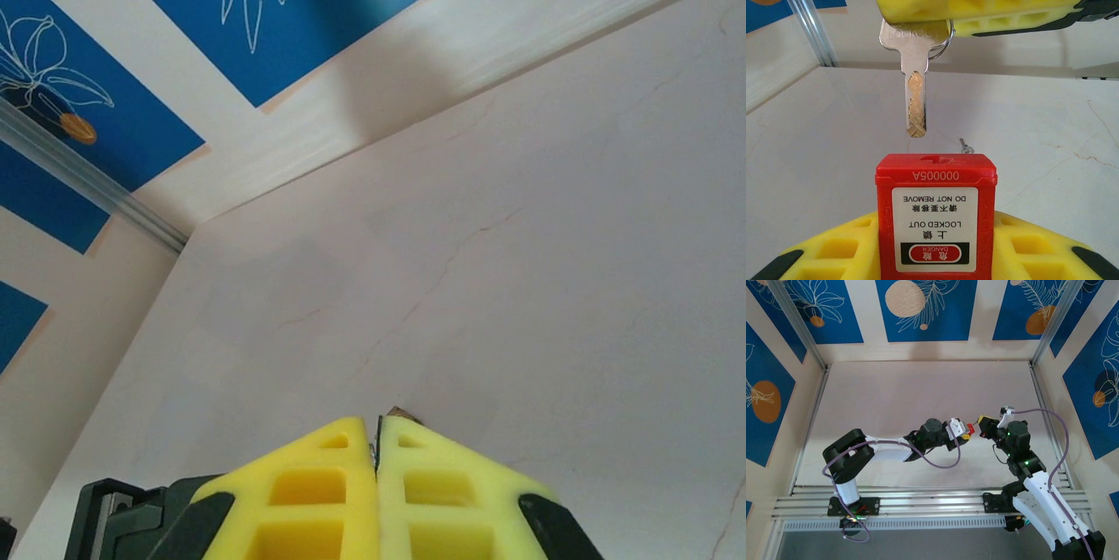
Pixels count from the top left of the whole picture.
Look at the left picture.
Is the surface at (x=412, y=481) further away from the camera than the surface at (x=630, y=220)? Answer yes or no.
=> No
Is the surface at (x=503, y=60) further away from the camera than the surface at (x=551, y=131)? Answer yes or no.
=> Yes
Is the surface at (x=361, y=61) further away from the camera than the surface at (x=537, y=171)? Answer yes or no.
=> Yes
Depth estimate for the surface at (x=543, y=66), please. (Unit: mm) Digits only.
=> 508
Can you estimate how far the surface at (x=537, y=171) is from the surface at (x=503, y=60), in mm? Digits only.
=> 195
